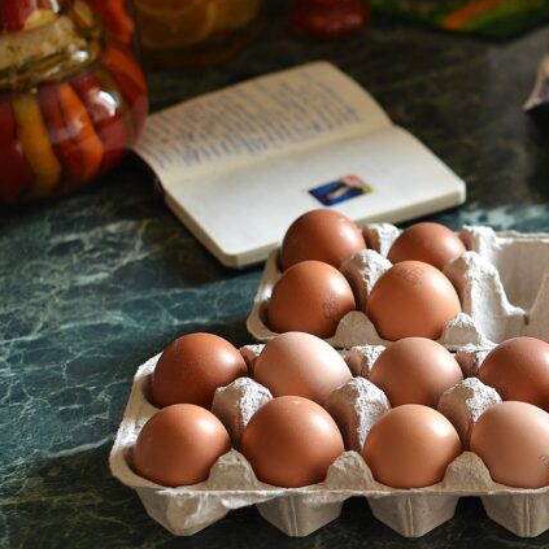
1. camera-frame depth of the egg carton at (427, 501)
84.4 centimeters
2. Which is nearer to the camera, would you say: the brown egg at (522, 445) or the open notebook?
The brown egg
